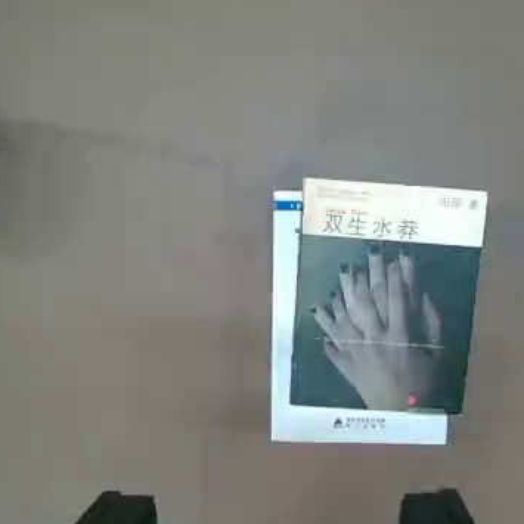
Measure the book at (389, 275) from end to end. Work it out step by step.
Physical size: about 20.8 cm
Edges: (381, 409), (395, 185)
Apparent size = sqrt((395 - 381)^2 + (409 - 185)^2) = 224 px
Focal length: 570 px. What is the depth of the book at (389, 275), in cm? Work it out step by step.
Depth = focal length * physical size / apparent size = 570 * 20.8 / 224 = 52.9 cm
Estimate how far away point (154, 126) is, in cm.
55.5
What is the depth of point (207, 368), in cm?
59.2
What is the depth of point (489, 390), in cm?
60.1
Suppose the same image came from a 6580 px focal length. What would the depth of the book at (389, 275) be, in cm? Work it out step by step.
Depth = focal length * physical size / apparent size = 6580 * 20.8 / 224 = 611.0 cm
